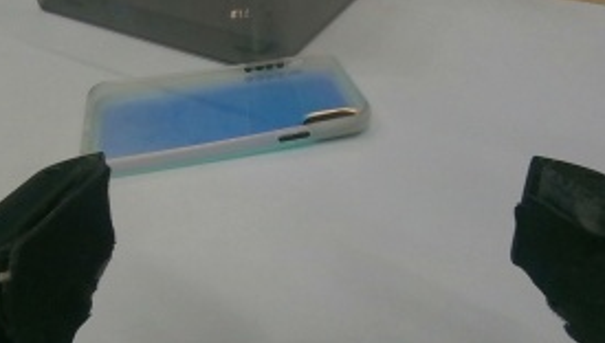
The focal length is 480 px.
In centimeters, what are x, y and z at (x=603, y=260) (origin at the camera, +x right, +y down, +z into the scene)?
(4.4, 1.3, 7.4)

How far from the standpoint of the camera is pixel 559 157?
24.1cm

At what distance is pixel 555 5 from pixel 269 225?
0.982ft

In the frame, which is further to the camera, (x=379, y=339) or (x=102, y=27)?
(x=102, y=27)

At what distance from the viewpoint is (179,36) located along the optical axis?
0.302 meters

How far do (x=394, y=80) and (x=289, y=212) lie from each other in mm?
123

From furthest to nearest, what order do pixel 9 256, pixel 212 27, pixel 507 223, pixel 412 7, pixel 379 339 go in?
1. pixel 412 7
2. pixel 212 27
3. pixel 507 223
4. pixel 379 339
5. pixel 9 256

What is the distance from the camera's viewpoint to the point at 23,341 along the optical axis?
2.45 inches

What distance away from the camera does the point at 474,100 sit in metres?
0.275

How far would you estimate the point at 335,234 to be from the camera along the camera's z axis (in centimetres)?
20.3

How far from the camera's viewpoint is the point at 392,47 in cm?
31.9

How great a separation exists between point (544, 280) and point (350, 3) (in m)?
0.314

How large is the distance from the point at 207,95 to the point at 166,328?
0.145m

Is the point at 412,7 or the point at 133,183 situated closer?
the point at 133,183

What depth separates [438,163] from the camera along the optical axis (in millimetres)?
236

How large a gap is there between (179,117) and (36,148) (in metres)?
0.076

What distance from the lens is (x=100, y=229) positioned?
8.2 cm

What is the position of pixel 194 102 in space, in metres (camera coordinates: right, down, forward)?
(-0.062, -0.040, 0.269)

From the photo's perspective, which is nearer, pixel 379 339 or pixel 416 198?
pixel 379 339

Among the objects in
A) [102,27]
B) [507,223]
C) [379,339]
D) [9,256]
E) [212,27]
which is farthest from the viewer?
[102,27]

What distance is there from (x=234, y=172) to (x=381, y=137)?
78mm

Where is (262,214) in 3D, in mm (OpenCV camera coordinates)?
(-18, 19, 210)

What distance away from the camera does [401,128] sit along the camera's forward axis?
255 millimetres
